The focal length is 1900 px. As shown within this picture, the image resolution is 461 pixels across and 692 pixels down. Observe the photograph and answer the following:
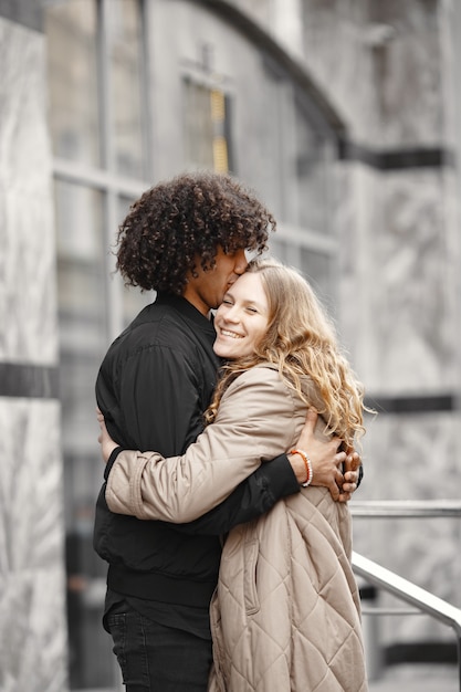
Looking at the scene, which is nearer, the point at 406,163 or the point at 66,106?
the point at 66,106

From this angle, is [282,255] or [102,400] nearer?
[102,400]

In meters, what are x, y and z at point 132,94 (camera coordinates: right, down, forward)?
(-0.59, -1.51, 11.35)

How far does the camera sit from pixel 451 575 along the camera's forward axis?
15.2 m

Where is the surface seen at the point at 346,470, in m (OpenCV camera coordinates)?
(0.29, 0.31, 4.76)

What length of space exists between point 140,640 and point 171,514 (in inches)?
16.2

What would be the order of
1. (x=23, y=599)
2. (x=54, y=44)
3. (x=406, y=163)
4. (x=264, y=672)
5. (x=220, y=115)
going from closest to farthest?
(x=264, y=672)
(x=23, y=599)
(x=54, y=44)
(x=220, y=115)
(x=406, y=163)

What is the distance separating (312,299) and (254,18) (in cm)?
815

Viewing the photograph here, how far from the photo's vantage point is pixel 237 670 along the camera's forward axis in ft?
14.4

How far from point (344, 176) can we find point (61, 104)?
4.86 meters

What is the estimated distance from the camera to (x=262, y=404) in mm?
4495

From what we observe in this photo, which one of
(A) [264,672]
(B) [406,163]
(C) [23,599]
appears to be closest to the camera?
(A) [264,672]

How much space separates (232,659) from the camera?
4.42 metres

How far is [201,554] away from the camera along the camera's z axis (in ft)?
15.1

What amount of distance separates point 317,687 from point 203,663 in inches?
11.6

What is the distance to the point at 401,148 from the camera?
1555 centimetres

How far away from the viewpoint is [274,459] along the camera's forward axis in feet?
14.9

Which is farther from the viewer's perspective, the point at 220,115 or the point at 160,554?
the point at 220,115

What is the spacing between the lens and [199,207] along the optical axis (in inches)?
181

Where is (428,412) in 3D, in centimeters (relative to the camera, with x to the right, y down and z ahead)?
(160, 54, 1536)

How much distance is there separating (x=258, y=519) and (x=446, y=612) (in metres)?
1.41

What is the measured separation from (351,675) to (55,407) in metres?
4.44

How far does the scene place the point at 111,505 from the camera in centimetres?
448
